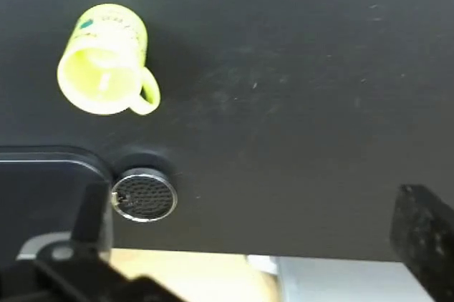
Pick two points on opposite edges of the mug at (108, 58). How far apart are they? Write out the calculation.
True size ≈ 12.4 cm
Endpoints: (108, 3), (108, 114)
Apparent size = 114 - 3 = 111 px
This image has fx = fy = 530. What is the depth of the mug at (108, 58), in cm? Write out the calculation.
Distance = focal length × true size / apparent size = 530 × 12.4 / 111 = 59.2 cm
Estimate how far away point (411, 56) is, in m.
0.609
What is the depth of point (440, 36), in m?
0.592
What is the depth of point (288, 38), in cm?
60.4
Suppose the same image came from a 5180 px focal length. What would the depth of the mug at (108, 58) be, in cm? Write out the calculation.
Distance = focal length × true size / apparent size = 5180 × 12.4 / 111 = 578.7 cm
